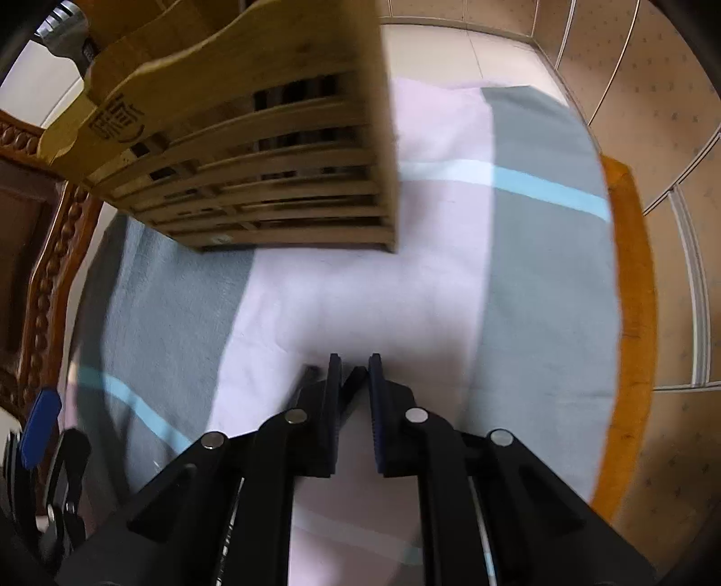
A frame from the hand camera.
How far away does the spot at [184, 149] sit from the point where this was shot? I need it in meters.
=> ~0.066 m.
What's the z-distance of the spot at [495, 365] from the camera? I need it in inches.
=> ~4.5 in.
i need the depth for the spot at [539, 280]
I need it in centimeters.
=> ~11.6 cm.
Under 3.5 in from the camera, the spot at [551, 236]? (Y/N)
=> N.
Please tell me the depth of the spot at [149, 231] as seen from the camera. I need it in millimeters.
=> ~178 mm.
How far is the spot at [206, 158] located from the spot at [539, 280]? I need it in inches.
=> ~6.0 in.
